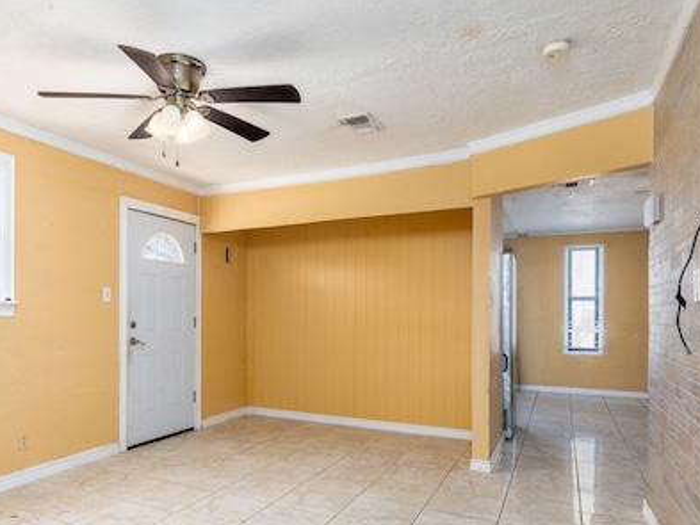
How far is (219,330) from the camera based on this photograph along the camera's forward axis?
5.37 meters

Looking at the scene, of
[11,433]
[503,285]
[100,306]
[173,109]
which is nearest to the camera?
[173,109]

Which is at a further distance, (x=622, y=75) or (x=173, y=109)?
(x=622, y=75)

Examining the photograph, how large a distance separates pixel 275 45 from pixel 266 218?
2490 millimetres

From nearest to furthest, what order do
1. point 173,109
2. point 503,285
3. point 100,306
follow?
point 173,109 → point 100,306 → point 503,285

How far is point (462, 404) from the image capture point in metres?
4.94

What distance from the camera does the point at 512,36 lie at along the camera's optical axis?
103 inches

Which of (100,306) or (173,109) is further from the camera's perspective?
(100,306)

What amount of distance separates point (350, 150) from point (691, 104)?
7.29 ft

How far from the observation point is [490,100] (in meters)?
3.30

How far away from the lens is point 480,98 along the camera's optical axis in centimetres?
327

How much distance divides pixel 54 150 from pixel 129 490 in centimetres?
254

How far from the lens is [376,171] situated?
4496 mm

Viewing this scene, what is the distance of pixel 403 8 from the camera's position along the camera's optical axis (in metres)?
2.30

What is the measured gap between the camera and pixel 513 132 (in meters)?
3.81

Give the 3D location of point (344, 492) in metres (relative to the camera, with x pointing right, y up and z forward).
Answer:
(-0.05, -1.57, 3.31)

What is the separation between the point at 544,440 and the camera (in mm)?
5007

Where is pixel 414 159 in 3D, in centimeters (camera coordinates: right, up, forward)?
(49, 84, 436)

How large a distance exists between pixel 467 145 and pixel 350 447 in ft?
8.95

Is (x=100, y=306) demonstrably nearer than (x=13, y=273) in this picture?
No

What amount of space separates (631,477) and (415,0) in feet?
12.0

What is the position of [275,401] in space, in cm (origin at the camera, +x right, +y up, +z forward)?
(-90, -164, 567)

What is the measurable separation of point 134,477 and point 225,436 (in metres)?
1.36
